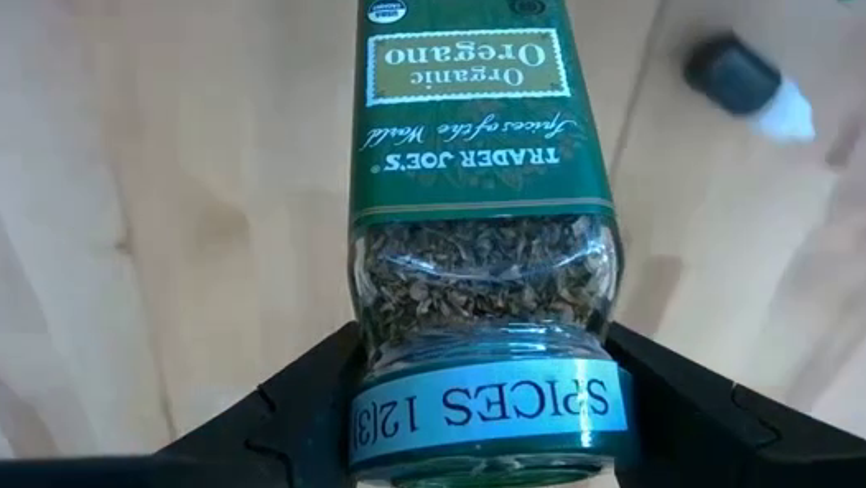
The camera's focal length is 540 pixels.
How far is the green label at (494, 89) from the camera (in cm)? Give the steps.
Actual size ≈ 3.9 cm
Edges: (355, 97), (584, 84)
Apparent size = √((584 - 355)² + (97 - 84)²) = 229 px
Depth = focal length × actual size / apparent size = 540 × 3.9 / 229 = 9.2 cm
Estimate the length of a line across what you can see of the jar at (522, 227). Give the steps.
Actual size ≈ 4.1 cm
Edges: (349, 227), (616, 227)
Apparent size = 616 - 349 = 267 px
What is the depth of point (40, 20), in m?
0.159
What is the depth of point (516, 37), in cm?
9.5
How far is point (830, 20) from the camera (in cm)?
16.6
